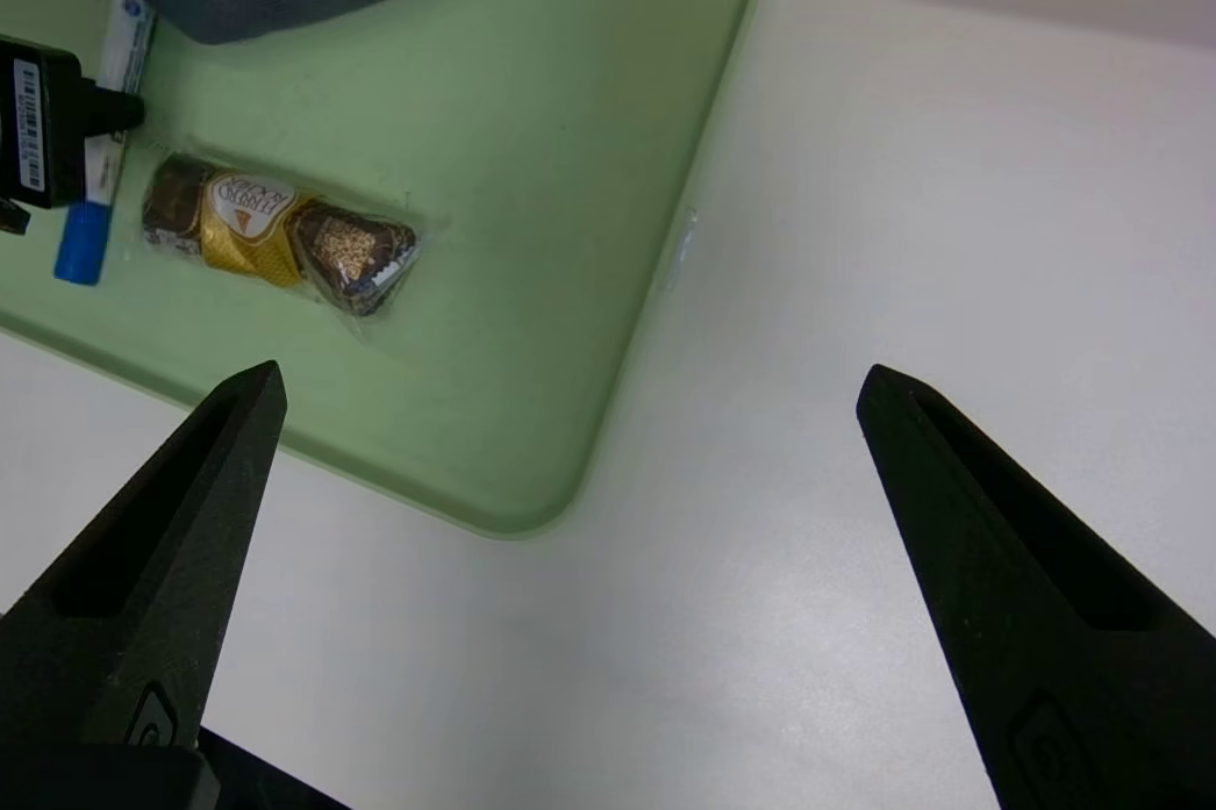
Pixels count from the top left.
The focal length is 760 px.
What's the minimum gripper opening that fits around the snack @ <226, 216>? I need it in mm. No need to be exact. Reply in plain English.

From the image, the width of the snack @ <226, 216> is estimated at 39 millimeters.

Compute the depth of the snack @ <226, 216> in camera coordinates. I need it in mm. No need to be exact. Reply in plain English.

From where the picture was taken, the snack @ <226, 216> is about 291 millimeters away.

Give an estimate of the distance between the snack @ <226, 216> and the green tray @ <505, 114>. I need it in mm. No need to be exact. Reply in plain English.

In the real scene, the snack @ <226, 216> and the green tray @ <505, 114> are separated by 116 millimeters, point to point.

